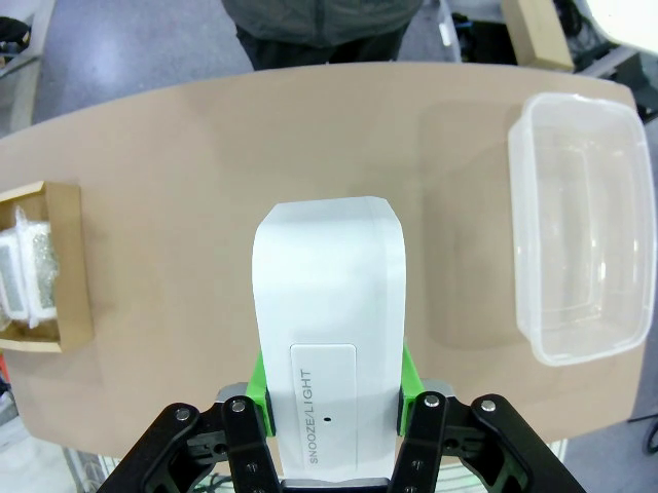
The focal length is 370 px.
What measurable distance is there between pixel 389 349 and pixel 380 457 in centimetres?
4.9

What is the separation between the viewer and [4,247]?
42.7 cm

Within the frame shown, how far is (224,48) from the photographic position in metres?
1.389

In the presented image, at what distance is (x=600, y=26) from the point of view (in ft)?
4.124

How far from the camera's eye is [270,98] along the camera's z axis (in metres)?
0.475

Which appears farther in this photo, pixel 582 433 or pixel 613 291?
pixel 582 433

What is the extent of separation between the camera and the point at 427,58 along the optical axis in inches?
52.14

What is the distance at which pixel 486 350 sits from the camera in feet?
1.594

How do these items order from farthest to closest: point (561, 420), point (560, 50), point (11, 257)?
1. point (560, 50)
2. point (561, 420)
3. point (11, 257)

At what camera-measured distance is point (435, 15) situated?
4.288 feet

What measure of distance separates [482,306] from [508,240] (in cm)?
9.7

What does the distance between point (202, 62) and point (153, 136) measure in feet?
3.795

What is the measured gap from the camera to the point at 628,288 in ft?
1.375

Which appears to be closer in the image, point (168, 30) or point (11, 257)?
point (11, 257)

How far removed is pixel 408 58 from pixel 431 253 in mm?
1166

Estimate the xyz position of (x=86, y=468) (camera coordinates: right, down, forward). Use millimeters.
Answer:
(-1318, 1168, 1485)

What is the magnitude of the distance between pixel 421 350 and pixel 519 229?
0.209 meters

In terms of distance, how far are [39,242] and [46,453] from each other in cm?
168.1

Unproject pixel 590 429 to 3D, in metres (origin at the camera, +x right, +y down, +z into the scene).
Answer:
(0.455, 0.306, 0.487)

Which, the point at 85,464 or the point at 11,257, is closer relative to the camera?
the point at 11,257

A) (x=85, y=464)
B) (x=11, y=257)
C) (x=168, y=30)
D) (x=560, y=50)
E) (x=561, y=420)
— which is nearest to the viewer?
(x=11, y=257)

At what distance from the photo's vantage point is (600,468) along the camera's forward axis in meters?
1.400

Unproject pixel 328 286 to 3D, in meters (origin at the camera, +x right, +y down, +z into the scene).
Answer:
(0.000, 0.009, 0.103)
